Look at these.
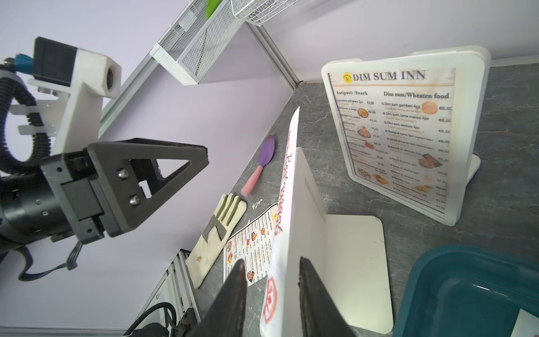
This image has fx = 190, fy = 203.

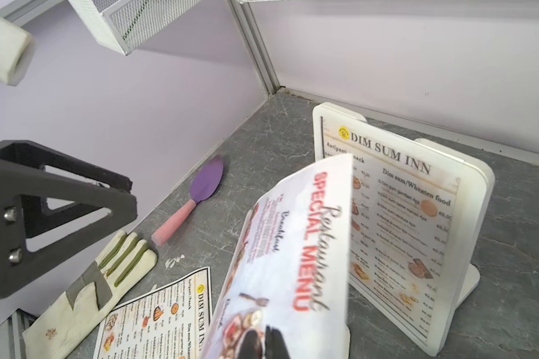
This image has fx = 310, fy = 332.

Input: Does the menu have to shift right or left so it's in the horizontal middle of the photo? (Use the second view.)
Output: right
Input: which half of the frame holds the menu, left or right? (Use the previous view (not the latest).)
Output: right
